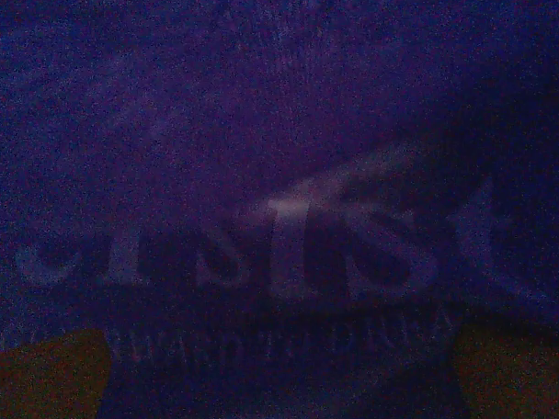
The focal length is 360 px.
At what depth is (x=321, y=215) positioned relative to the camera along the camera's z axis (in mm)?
120

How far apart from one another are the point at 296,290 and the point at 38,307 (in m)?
0.09

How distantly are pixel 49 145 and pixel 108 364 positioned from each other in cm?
8.8

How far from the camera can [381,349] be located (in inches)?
4.15

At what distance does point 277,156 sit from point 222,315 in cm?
5.7

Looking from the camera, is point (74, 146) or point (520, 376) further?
point (74, 146)

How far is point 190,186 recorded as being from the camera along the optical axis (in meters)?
0.13

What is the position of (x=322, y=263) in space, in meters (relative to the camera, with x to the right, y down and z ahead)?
(0.014, 0.017, 0.115)

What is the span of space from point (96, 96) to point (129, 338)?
0.303 feet

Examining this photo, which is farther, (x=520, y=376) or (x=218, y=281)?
(x=218, y=281)

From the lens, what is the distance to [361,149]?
12.3 cm

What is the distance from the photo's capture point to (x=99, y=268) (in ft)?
0.40

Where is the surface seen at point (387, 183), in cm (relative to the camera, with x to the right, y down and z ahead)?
(3.5, -0.9, 11.8)

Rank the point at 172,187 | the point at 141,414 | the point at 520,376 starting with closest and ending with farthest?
the point at 520,376
the point at 141,414
the point at 172,187

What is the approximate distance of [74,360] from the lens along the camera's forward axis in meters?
0.08

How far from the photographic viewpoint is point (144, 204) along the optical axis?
0.13 m

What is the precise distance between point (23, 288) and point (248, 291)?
78 millimetres

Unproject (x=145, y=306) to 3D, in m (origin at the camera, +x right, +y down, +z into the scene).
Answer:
(-0.044, 0.032, 0.117)

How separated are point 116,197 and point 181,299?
0.145ft

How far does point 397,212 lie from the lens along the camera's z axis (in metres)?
0.12

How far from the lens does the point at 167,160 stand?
13.0 cm

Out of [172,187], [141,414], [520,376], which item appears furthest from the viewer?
[172,187]

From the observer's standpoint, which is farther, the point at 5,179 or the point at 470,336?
the point at 5,179
